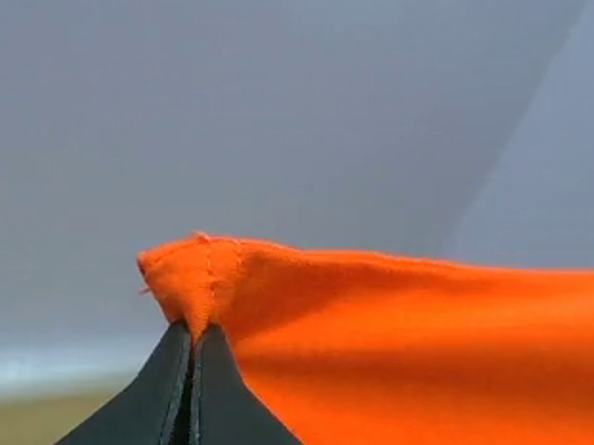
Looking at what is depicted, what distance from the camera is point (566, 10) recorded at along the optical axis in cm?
89.0

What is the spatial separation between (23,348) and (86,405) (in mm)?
91

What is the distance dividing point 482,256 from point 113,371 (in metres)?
0.51

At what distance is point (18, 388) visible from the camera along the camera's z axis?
0.72 meters

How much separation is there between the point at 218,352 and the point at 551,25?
86.3cm

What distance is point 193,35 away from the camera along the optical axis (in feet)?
2.10

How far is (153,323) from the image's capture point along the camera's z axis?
32.96 inches

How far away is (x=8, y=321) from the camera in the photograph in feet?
2.37

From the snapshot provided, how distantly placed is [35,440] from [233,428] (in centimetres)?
65.6

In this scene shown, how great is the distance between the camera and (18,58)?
564 mm

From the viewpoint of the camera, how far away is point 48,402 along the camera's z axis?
0.72m

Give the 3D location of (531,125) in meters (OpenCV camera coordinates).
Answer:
(0.288, -0.119, 0.956)

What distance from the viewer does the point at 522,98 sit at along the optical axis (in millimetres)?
950

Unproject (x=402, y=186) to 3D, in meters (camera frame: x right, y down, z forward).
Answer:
(0.127, -0.044, 0.934)

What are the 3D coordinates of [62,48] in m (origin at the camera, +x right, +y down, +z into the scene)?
(-0.186, -0.137, 0.581)

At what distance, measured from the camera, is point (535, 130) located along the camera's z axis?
3.123 feet

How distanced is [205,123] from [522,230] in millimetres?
462
